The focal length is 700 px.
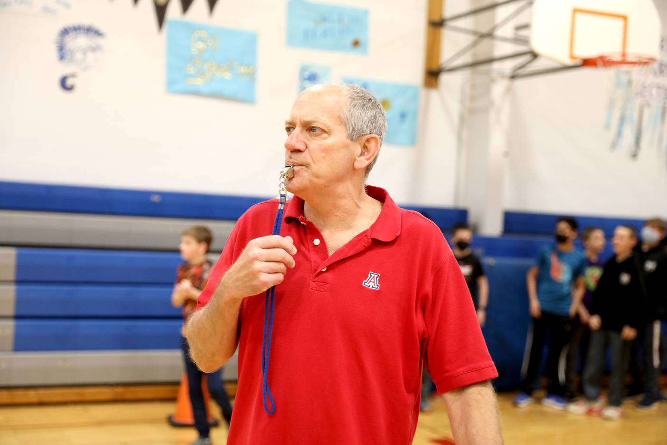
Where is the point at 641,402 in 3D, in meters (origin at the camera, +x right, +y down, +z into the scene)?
(3.07, 1.79, 7.02)

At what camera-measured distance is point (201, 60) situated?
22.7ft

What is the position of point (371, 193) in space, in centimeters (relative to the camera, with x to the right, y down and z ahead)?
(11, -9, 205)

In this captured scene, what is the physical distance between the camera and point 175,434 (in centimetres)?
525

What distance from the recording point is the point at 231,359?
641 cm

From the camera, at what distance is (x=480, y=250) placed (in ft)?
23.7

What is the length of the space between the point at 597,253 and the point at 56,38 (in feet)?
19.2

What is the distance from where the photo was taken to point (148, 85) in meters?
6.75

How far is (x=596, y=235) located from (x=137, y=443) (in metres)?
4.91

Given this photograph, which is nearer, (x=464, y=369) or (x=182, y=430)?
(x=464, y=369)

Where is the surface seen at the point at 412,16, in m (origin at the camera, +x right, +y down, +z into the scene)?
(0.89, -2.32, 7.92)

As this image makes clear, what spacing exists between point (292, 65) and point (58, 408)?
13.0 ft

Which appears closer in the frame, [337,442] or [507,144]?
[337,442]

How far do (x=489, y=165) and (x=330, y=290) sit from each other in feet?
21.4

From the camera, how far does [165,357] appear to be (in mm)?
6182

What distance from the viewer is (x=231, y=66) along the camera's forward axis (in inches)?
278

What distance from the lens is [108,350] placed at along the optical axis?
6063mm

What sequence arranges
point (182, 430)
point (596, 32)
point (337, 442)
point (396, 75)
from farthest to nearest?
point (396, 75), point (596, 32), point (182, 430), point (337, 442)

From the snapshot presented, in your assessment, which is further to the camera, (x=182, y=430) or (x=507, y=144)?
(x=507, y=144)

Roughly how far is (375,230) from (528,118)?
23.9 ft

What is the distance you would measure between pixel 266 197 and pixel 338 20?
2059 millimetres

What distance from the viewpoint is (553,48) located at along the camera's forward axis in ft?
21.9

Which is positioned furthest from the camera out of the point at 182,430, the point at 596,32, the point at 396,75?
the point at 396,75
